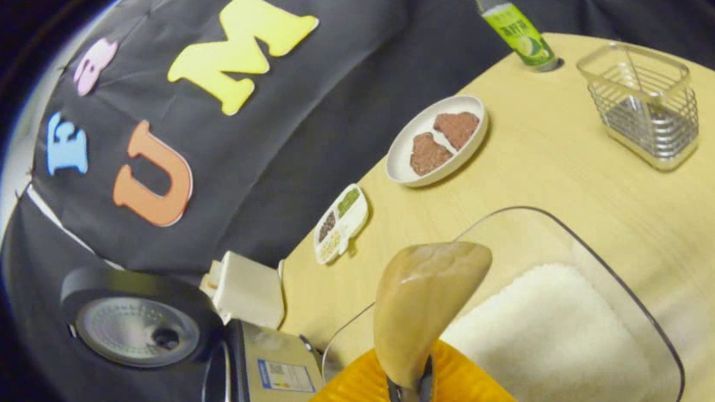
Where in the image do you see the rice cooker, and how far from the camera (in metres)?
(266, 369), 0.246 metres

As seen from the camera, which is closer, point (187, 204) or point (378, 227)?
point (378, 227)

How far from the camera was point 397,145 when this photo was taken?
1.732ft

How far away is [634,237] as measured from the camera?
0.449 feet

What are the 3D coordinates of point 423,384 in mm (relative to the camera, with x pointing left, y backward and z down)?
(-23, -82, 80)

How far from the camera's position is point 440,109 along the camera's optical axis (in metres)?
0.479

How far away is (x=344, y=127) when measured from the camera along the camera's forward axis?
0.692 metres

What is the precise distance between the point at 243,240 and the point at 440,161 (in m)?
0.656

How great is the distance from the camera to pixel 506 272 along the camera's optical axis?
22.7cm

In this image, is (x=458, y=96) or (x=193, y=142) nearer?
(x=458, y=96)

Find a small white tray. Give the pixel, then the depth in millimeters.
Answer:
(342, 223), 553 millimeters

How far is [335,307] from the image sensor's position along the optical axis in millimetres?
427

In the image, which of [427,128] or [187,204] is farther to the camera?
[187,204]

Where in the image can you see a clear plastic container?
[627, 296]

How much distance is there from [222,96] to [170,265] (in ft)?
2.072

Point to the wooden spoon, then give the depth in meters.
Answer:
[424,296], 0.078 meters

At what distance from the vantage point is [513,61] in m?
0.422

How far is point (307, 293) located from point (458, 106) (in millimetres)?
499

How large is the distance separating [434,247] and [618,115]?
24.3 cm

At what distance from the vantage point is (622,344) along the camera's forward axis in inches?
3.86

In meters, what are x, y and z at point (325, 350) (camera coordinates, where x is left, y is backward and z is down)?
(0.061, -0.382, 0.267)

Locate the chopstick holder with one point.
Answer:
(640, 104)

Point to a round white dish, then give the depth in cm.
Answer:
(438, 141), 45.3 cm
